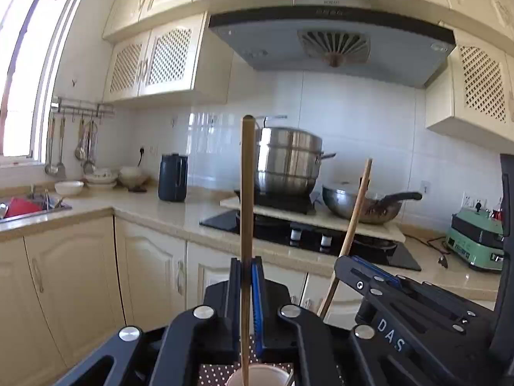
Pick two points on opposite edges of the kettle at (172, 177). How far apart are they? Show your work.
Actual size ≈ 14.1 cm
Endpoints: (158, 176), (187, 178)
Size in pixels = √((187 − 158)² + (178 − 176)²) = 29 px
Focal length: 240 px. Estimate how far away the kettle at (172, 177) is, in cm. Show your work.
Depth = focal length × actual size ÷ size in pixels = 240 × 14.1 ÷ 29 = 116.7 cm
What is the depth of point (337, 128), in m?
1.060
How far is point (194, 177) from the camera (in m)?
1.447
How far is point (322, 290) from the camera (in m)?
0.621
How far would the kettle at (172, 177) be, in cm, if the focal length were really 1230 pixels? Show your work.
Depth = focal length × actual size ÷ size in pixels = 1230 × 14.1 ÷ 29 = 598.0 cm
